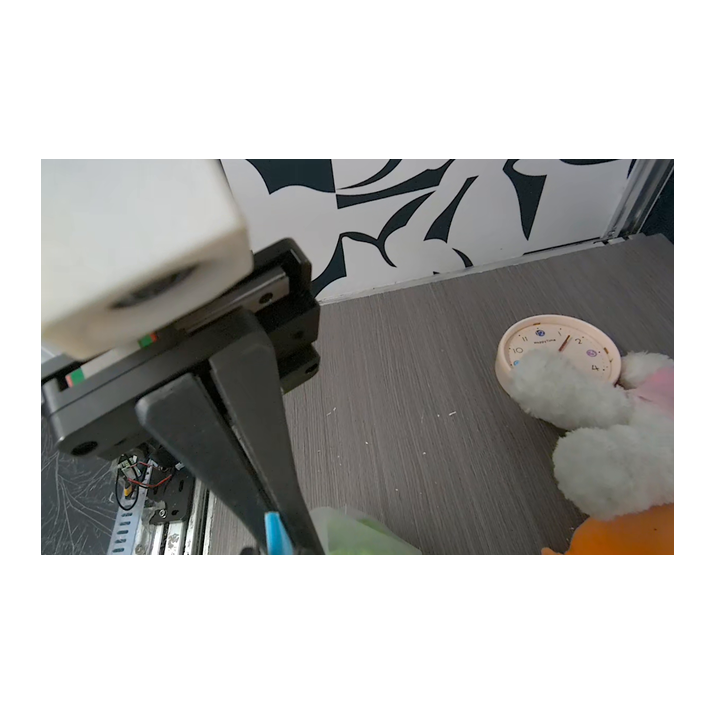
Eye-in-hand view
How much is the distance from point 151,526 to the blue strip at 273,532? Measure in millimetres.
461
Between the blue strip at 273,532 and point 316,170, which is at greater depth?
point 316,170
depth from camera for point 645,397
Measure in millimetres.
416
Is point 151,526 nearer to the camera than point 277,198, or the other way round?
point 151,526
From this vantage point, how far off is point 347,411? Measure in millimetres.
515
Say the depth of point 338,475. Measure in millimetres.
461
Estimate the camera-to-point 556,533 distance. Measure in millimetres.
407
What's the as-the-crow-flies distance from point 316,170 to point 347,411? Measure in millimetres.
346
